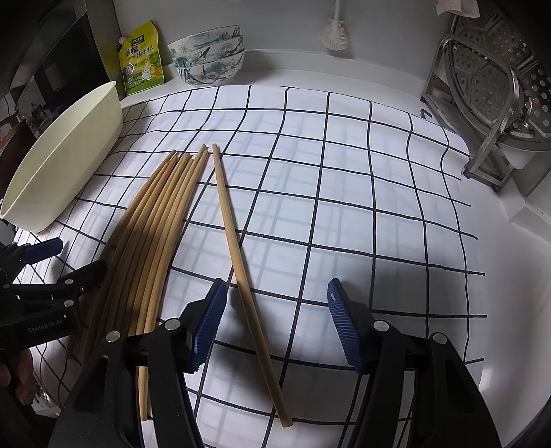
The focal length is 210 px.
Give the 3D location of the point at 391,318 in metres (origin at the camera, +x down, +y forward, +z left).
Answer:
(0.055, 0.117, -0.075)

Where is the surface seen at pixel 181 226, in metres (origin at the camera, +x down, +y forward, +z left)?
(-0.007, 0.154, 0.074)

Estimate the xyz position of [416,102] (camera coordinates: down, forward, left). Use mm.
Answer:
(-243, 267, -257)

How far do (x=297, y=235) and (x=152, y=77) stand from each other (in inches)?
18.98

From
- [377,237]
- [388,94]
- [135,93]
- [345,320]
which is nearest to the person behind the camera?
[345,320]

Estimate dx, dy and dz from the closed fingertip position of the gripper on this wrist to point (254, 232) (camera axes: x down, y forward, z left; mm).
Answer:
(-38, 21, 17)

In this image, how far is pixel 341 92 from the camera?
26.2 centimetres

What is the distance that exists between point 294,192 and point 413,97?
35.6 centimetres

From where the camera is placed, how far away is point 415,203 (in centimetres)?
15.7

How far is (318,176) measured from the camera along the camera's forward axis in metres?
0.17

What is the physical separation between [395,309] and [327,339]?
1.99 inches

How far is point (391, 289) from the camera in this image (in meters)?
0.13

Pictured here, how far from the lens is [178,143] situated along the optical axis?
0.20 m

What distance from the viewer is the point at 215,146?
0.19 m

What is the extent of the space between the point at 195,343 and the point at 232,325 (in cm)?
5.4

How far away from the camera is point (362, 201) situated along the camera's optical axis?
16.0 cm

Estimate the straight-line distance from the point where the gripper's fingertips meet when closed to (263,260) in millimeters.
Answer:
25

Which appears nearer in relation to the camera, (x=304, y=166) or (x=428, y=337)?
(x=428, y=337)

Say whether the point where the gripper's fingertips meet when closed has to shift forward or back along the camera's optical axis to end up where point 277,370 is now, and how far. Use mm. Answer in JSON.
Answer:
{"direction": "back", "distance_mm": 22}

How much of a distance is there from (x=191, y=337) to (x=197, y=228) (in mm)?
98

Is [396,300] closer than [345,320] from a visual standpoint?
No

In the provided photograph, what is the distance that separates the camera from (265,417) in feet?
0.30

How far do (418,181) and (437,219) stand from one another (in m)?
0.04

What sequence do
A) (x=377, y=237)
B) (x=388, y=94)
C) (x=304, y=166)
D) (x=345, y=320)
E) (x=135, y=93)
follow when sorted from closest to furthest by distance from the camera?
(x=345, y=320)
(x=377, y=237)
(x=304, y=166)
(x=388, y=94)
(x=135, y=93)

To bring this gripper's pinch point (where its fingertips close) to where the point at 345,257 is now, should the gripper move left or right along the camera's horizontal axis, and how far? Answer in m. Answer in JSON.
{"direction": "right", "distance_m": 0.046}

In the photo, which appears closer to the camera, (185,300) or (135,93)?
(185,300)

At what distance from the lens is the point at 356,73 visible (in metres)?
0.28
